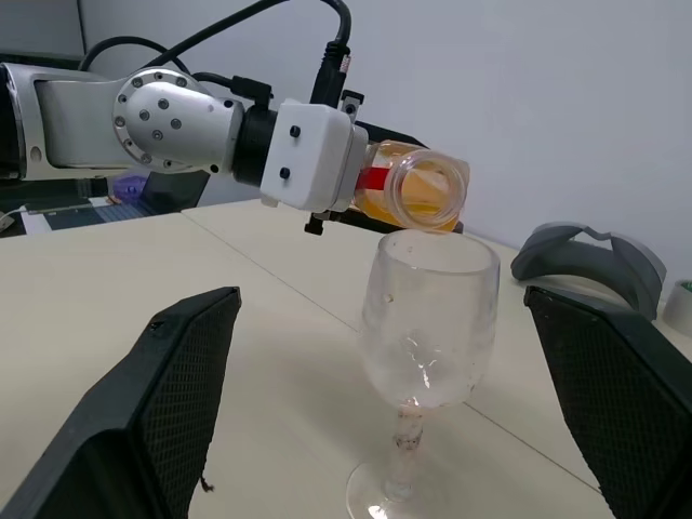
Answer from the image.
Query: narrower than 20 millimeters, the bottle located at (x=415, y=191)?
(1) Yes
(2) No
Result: (2) No
